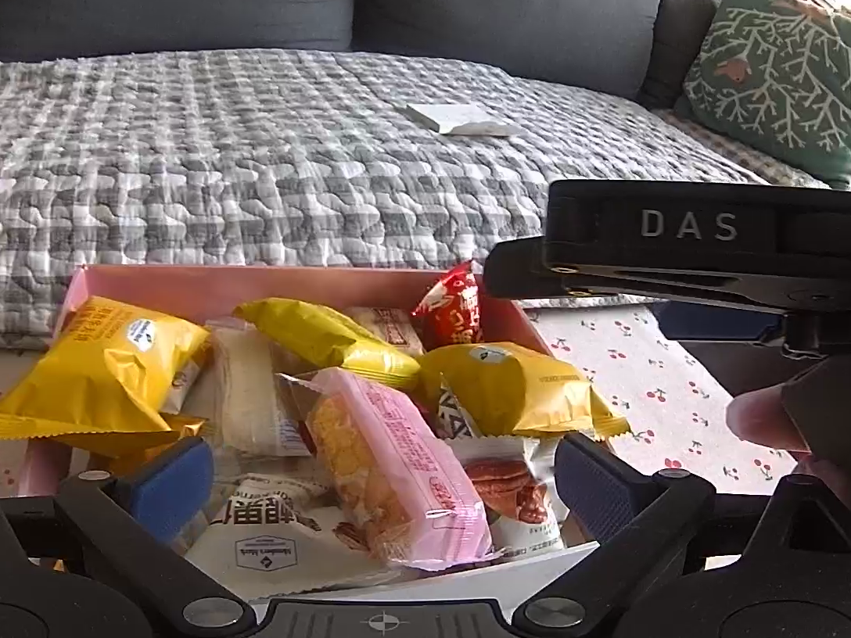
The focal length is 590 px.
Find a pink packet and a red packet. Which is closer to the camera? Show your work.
Pink packet: pixel (401, 465), depth ≈ 18.6 cm
Red packet: pixel (452, 309), depth ≈ 33.1 cm
Compare the depths: 18.6 < 33.1
Answer: pink packet
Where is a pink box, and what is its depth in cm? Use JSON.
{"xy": [260, 279], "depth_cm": 32.4}
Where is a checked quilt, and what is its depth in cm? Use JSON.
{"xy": [229, 168], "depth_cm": 38.8}
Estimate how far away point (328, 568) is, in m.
0.175
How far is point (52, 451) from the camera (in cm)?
20.9
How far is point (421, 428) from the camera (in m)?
0.214
